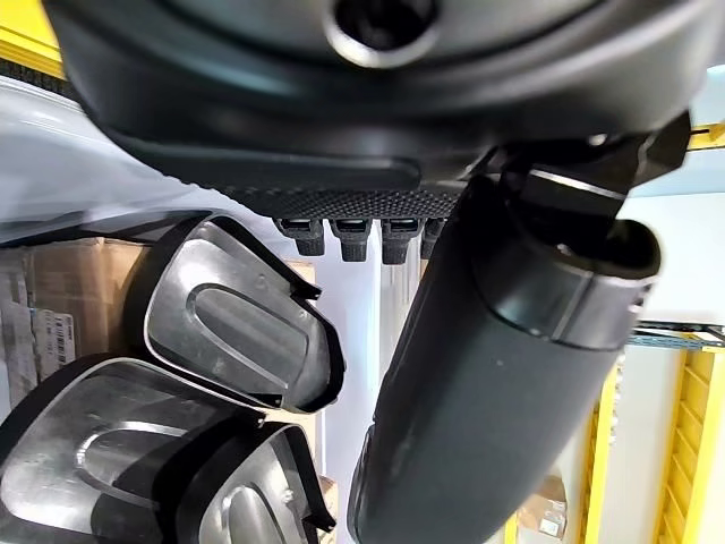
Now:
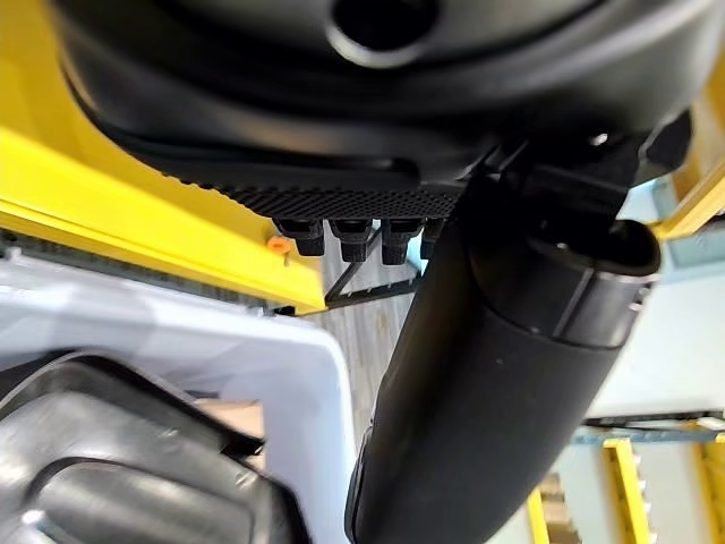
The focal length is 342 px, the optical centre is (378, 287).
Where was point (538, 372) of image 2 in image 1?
on the gripper
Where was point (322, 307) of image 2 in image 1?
hidden
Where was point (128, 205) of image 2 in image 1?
hidden
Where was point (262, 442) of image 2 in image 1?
[319, 288]
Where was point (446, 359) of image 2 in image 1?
on the gripper
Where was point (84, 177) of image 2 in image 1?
hidden
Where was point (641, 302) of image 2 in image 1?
on the gripper
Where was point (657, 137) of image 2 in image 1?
on the gripper
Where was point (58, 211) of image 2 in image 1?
hidden
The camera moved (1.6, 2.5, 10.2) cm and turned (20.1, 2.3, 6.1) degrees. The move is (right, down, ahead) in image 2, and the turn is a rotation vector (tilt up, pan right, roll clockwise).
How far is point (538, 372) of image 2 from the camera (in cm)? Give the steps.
Match in image 1: it moves with the camera, so can't triangulate
Depth by eye ≈ 6.0 cm
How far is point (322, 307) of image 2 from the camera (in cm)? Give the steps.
Match in image 1: hidden, so can't triangulate
Depth by eye ≈ 84.1 cm
